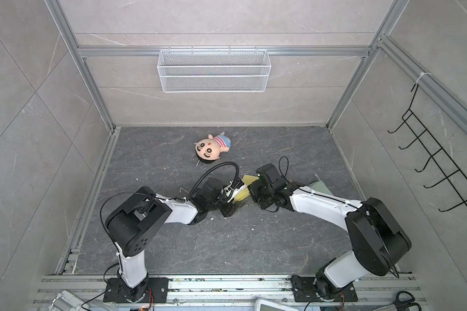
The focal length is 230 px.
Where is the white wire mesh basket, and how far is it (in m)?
(175, 75), 0.958 m
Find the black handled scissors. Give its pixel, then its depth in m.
(404, 300), 0.736 m
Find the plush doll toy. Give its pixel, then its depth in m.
(209, 150), 1.020 m
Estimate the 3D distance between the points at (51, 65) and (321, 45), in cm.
103.3
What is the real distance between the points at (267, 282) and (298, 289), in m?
0.096
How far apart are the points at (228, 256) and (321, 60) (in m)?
0.884
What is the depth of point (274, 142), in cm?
116.8
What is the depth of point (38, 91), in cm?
74.7
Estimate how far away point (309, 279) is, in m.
0.763
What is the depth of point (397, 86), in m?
0.849
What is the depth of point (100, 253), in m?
0.827
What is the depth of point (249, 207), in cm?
94.0
